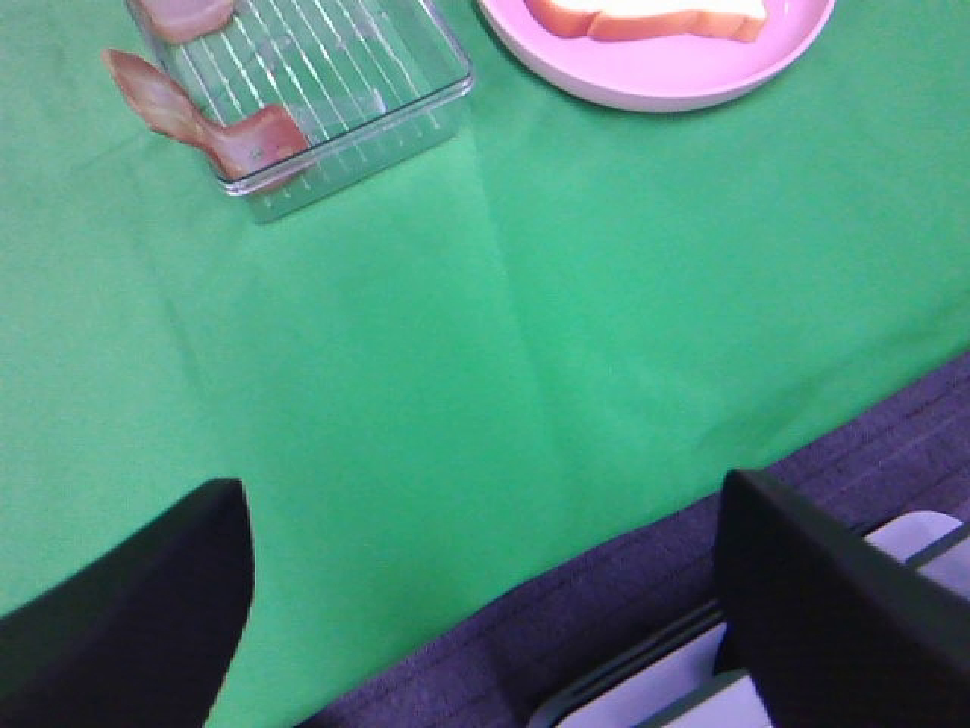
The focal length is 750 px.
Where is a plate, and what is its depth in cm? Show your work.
Position in the image: (678, 72)
Opposite edges: (516, 56), (801, 56)
Apparent size = 801 - 516 = 285 px
True size: about 15.0 cm
Distance = focal length * true size / apparent size = 750 * 15.0 / 285 = 39.5 cm
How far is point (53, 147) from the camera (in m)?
0.392
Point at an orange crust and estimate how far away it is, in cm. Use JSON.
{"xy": [611, 29], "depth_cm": 41.7}
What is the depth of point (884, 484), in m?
0.967
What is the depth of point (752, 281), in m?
0.389
